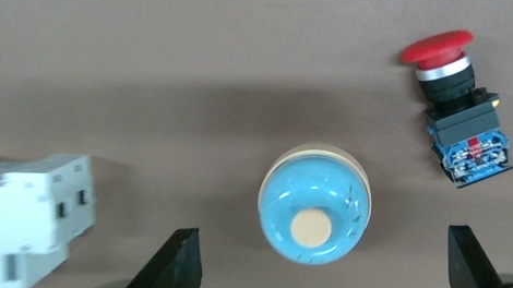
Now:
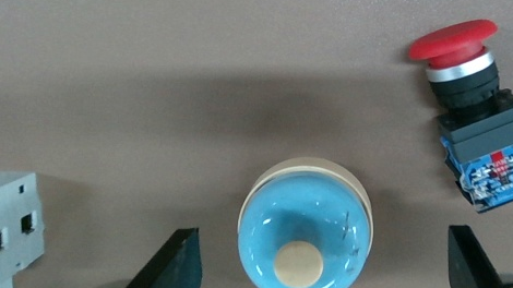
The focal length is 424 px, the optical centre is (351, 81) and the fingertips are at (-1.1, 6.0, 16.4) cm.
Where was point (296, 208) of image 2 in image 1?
[308, 183]
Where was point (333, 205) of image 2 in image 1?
[339, 181]
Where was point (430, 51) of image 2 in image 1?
[419, 56]
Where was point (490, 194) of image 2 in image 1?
[467, 173]
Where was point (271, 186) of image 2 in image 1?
[287, 166]
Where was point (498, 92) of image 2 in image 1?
[474, 89]
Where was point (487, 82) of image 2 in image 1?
[464, 81]
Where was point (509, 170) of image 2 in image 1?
[482, 153]
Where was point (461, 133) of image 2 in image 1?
[443, 122]
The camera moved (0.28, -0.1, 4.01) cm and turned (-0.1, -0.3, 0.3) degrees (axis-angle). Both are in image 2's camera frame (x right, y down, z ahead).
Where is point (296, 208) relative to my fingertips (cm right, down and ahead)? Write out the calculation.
Same point in image 1: (308, 183)
Lens distortion: small
With the camera's turn undone = (308, 183) rotated by (0.1, 0.3, -0.3) degrees = (311, 182)
Disparity in y = 182 - 208 = -26 px
Pixels from centre = 182 - 81 = 101 px
Depth = (focal length * move down - pixels from centre * move ahead) / disparity = (424 * (-0.1) - 101 * 4.01) / (-26) = (-42.4 - 405.01) / (-26) = -447.41 / (-26) = 17.2 cm
Right of the camera = (x - centre x) * depth / focal length = (296 - 351) * 17.2 / 424 = -2.2 cm
Down from the camera = (y - centre y) * depth / focal length = (208 - 81) * 17.2 / 424 = 5.2 cm
From the fingertips = (right, down, depth) - fingertips = (-2.2, 5.2, 17.2) - (-1.1, 6.0, 16.4) = (-1.1, -0.8, 0.8) cm
If I closed now, would that point be between the fingertips? maybe
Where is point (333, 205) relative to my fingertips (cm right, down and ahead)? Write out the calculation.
Same point in image 1: (339, 181)
Lens distortion: small
With the camera's turn undone = (339, 181) rotated by (0.1, 0.3, -0.3) degrees = (342, 180)
Disparity in y = 180 - 205 = -25 px
Pixels from centre = 180 - 81 = 99 px
Depth = (focal length * move down - pixels from centre * move ahead) / disparity = (424 * (-0.1) - 99 * 4.01) / (-25) = (-42.4 - 396.99) / (-25) = -439.39 / (-25) = 17.6 cm
Right of the camera = (x - centre x) * depth / focal length = (333 - 351) * 17.6 / 424 = -0.7 cm
Down from the camera = (y - centre y) * depth / focal length = (205 - 81) * 17.6 / 424 = 5.1 cm
From the fingertips = (right, down, depth) - fingertips = (-0.7, 5.1, 17.6) - (-1.1, 6.0, 16.4) = (0.4, -0.9, 1.2) cm
If I closed now, would that point be between the fingertips? maybe
